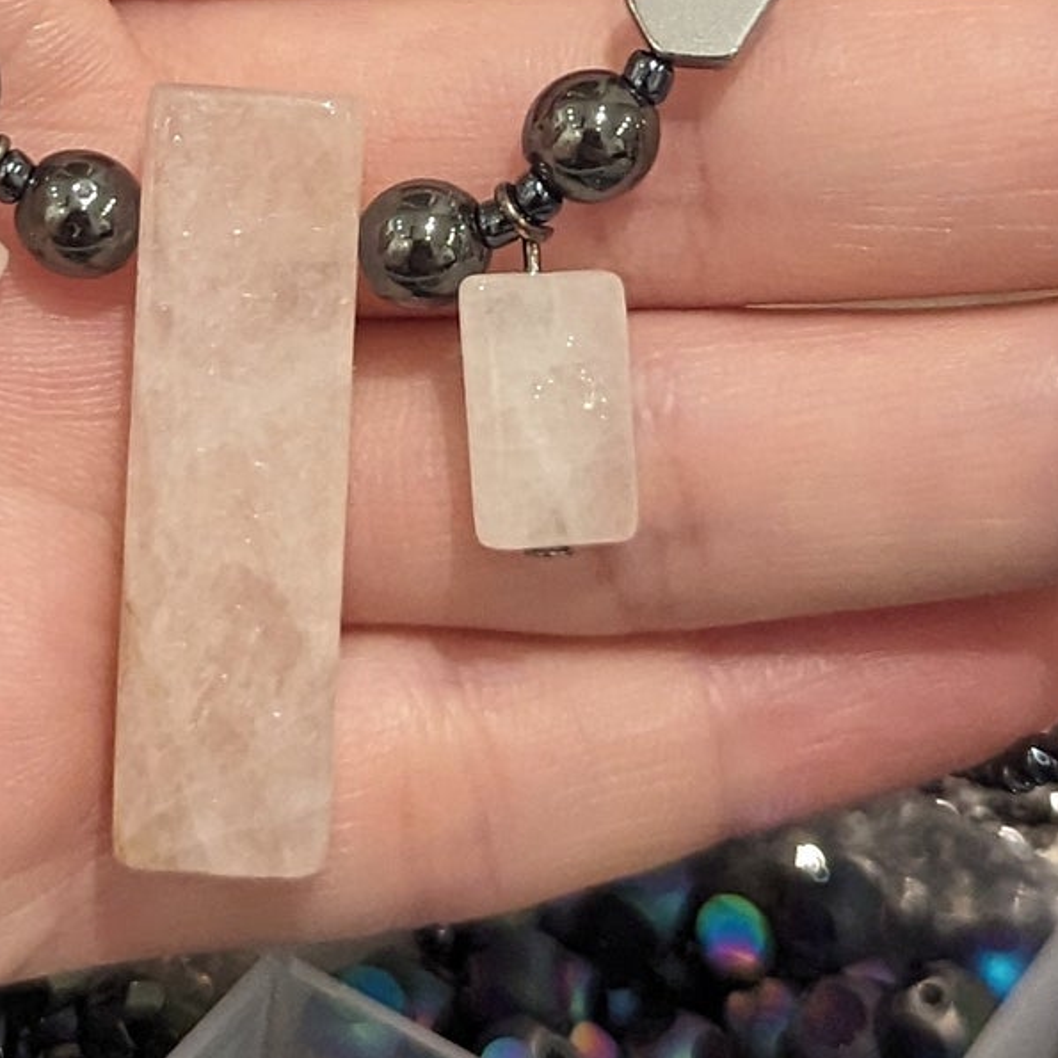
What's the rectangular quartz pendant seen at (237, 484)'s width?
1.2 centimeters.
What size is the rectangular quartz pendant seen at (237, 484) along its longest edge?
4.2 centimeters.
